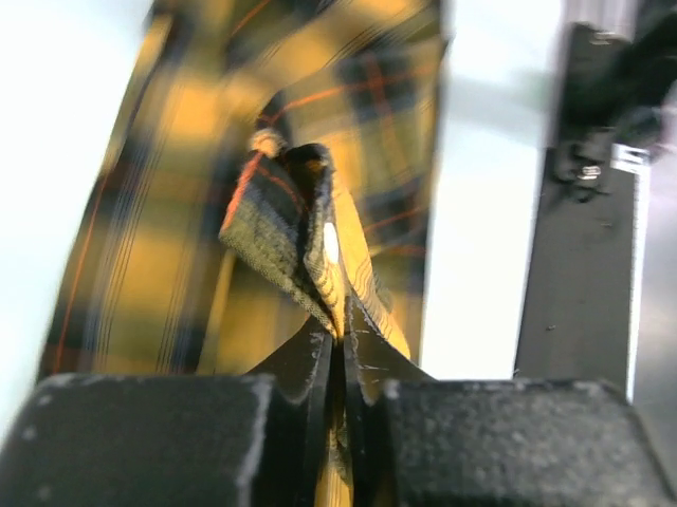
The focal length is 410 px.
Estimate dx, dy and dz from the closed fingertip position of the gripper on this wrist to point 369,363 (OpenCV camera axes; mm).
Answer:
(6, 5, -65)

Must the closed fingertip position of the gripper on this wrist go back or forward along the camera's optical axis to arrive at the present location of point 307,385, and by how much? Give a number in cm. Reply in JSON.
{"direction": "back", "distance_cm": 7.8}

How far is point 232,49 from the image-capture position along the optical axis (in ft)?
1.129

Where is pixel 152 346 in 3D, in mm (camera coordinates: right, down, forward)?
(-140, 66, 286)

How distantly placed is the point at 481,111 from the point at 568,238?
157 mm

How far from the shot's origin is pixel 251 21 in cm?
35.7

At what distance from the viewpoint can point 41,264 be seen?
0.298 m

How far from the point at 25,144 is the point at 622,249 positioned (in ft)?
1.808

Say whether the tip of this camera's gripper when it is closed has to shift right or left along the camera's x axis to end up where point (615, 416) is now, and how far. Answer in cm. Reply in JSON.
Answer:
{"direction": "right", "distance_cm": 2.3}

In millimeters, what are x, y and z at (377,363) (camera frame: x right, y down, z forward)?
(5, 23, 85)

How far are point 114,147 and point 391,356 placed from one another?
1.009 ft

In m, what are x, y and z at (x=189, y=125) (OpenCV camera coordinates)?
(-0.127, -0.101, 0.321)

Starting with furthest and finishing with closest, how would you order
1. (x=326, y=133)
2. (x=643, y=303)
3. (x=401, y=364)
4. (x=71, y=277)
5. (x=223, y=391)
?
(x=643, y=303) > (x=326, y=133) > (x=71, y=277) > (x=401, y=364) > (x=223, y=391)

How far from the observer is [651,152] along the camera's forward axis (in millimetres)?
454

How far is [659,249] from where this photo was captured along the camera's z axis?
0.432 metres

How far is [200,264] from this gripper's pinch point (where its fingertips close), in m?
0.188

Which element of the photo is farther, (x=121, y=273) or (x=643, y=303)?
(x=643, y=303)

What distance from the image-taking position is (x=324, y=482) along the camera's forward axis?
0.240ft

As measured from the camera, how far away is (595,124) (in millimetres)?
437

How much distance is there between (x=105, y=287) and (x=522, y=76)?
44.8 centimetres

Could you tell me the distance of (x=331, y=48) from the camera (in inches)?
14.12

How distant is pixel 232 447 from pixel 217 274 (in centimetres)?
29.1

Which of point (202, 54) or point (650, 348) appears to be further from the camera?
point (650, 348)

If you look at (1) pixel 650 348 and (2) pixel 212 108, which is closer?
(2) pixel 212 108

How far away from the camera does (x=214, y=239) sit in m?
0.306

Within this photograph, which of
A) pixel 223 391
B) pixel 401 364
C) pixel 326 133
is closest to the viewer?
pixel 223 391

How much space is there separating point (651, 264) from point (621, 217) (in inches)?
2.24
